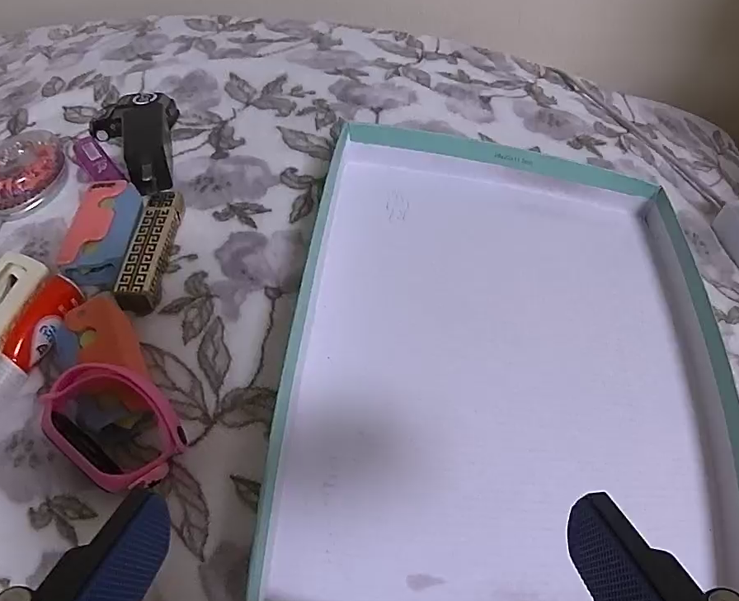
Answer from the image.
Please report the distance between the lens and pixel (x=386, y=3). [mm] About 489 mm.
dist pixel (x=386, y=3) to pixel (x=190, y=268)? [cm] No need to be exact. It's about 39 cm.
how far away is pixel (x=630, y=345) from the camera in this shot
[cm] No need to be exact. The camera is 27 cm from pixel (x=630, y=345).
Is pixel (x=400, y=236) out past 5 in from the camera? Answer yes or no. yes
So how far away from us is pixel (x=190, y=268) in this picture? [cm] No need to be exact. I'd estimate 27 cm.
